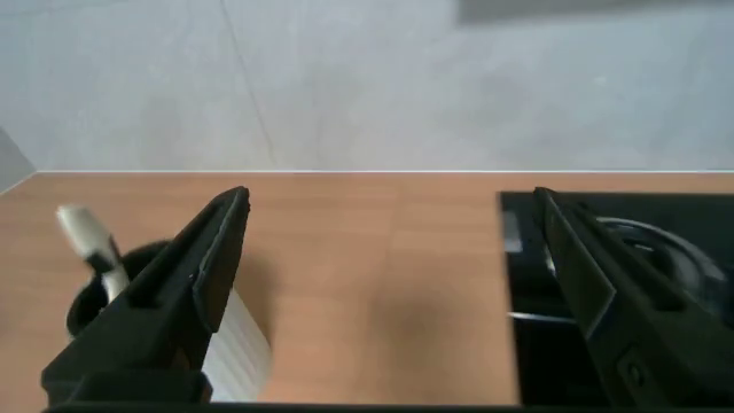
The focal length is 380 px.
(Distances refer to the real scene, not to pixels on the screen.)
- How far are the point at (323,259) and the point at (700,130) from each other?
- Around 74.1 centimeters, point to point.
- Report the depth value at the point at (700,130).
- The depth is 69.0 centimeters.
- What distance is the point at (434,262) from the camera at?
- I'd estimate 63.4 centimeters.
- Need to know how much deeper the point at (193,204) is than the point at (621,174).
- About 11.6 centimeters further away.
